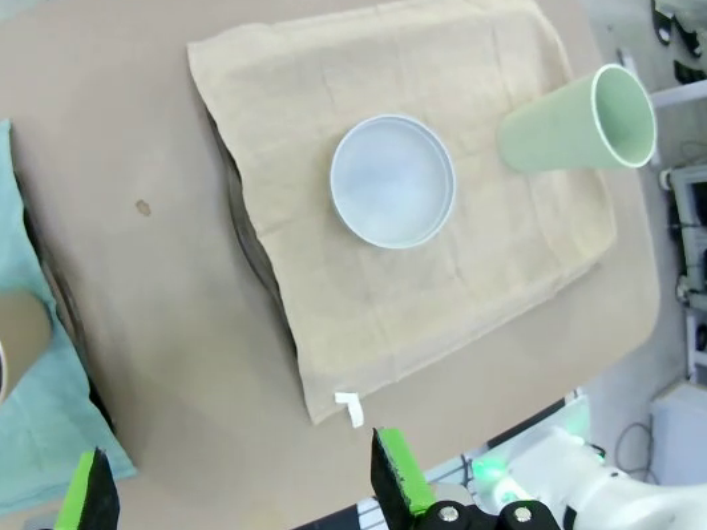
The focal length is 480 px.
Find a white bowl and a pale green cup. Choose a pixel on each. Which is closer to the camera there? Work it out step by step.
White bowl: at (391, 168), depth ≈ 42.9 cm
Pale green cup: at (594, 121), depth ≈ 29.4 cm
Depths: 29.4 < 42.9
Closer: pale green cup
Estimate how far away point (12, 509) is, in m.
0.421
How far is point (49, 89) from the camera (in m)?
0.388
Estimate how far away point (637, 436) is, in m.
1.640
